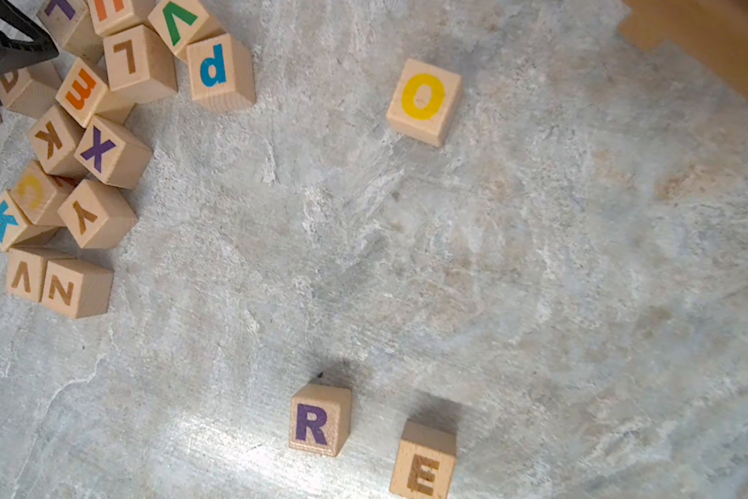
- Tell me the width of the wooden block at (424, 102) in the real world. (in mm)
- Around 31mm.
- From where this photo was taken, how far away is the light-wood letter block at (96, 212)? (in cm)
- Around 30.4cm.
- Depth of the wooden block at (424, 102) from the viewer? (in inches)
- Around 9.5in.
